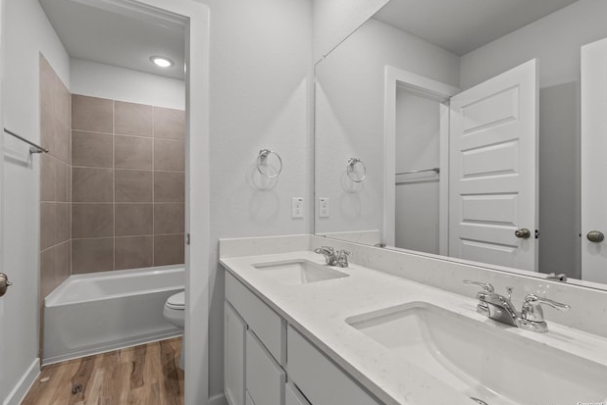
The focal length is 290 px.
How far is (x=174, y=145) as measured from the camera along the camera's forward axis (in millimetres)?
3119

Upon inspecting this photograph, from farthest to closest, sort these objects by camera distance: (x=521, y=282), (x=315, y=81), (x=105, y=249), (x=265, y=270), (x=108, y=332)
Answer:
1. (x=105, y=249)
2. (x=108, y=332)
3. (x=315, y=81)
4. (x=265, y=270)
5. (x=521, y=282)

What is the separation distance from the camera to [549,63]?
2.47 ft

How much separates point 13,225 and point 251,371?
5.18 feet

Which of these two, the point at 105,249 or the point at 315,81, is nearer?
the point at 315,81

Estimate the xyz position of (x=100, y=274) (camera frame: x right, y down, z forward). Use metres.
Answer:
(-1.91, 0.68, 2.74)

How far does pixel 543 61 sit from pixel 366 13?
0.92m

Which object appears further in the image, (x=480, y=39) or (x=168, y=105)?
(x=168, y=105)

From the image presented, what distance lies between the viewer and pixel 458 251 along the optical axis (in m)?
0.99

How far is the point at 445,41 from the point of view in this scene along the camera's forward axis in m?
1.01

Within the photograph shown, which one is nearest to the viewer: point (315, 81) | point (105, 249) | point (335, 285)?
point (335, 285)

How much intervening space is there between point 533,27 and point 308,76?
1.19m

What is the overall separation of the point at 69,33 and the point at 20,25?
66 cm

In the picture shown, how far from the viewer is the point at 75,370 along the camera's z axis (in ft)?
6.34

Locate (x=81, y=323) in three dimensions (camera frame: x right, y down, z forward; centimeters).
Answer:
(-163, 89, 214)

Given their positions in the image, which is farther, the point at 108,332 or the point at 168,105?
the point at 168,105

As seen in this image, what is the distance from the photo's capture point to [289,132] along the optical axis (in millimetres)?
1709

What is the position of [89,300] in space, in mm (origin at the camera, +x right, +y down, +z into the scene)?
(-1602, 736, 2177)

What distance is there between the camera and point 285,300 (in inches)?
34.4

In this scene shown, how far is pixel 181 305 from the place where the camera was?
1983 mm

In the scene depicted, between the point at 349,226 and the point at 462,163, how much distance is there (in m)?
0.68

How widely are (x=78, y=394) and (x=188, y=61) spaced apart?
196cm

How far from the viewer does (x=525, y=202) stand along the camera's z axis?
801 mm
